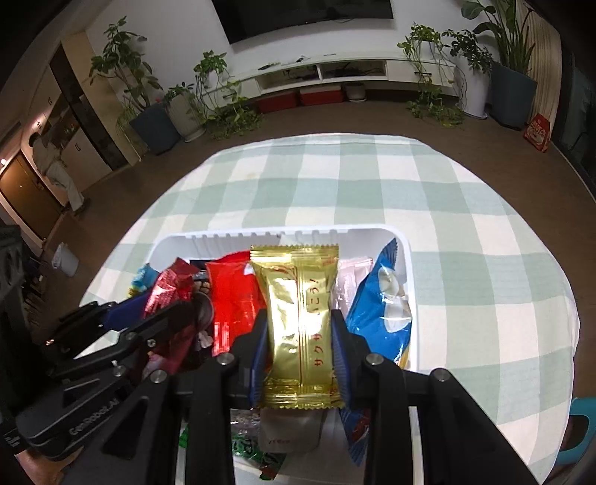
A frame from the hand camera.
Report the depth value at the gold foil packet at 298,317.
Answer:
11.0 centimeters
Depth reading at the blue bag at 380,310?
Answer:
13.1 centimeters
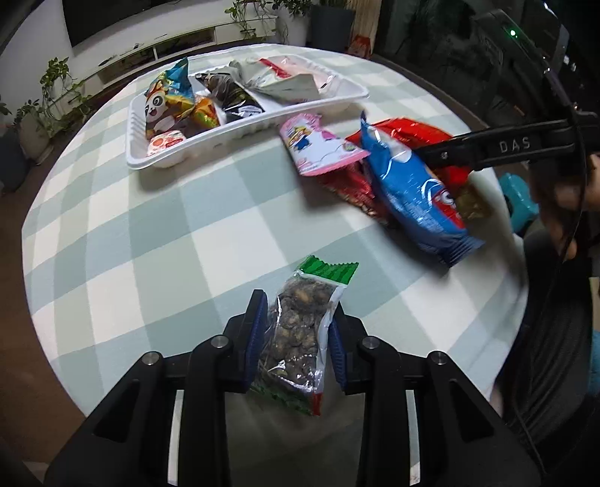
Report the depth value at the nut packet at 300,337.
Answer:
9.5 centimeters
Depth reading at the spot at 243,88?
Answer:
20.4 centimeters
